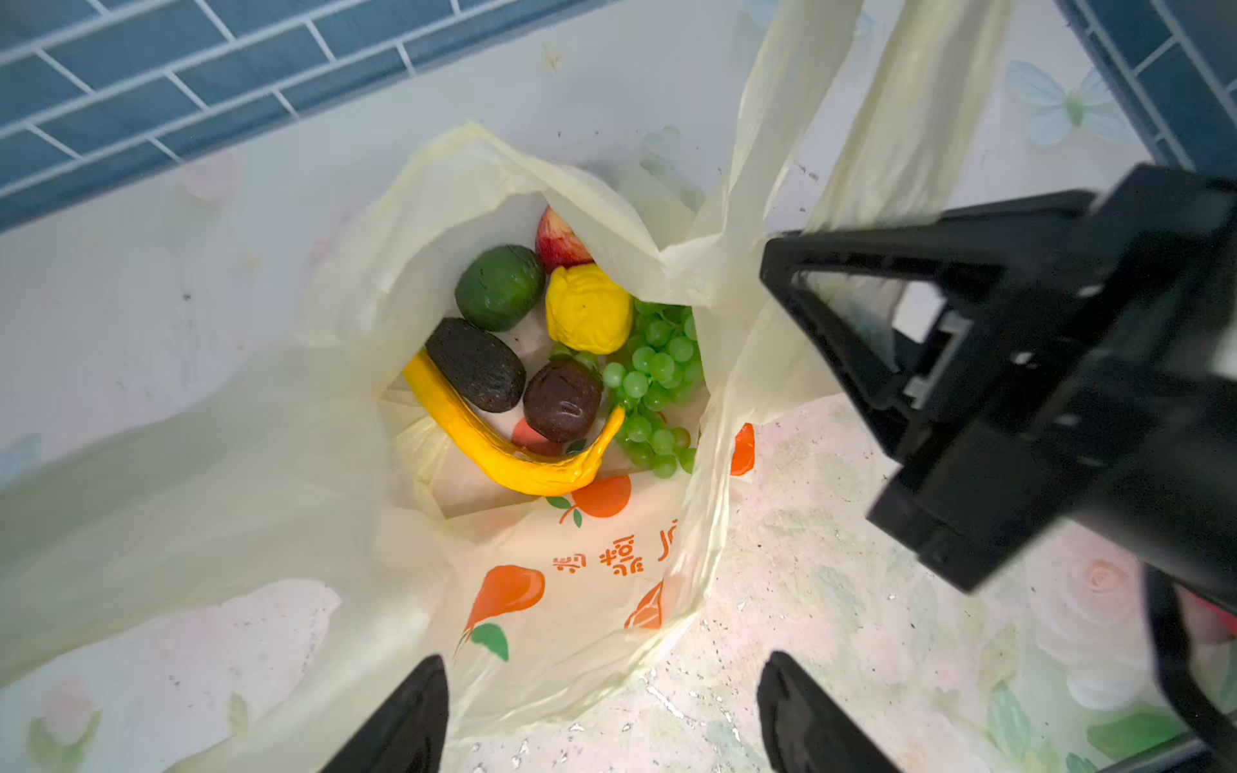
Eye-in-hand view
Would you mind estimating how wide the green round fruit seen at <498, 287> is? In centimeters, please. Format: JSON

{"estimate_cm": 7.1}

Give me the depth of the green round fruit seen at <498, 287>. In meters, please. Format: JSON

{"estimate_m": 0.325}

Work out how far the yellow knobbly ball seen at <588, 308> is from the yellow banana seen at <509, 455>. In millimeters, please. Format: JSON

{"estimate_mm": 114}

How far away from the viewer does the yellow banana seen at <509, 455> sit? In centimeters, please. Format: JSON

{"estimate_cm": 31.5}

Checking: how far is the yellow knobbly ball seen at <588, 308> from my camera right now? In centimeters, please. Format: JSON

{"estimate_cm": 30.8}

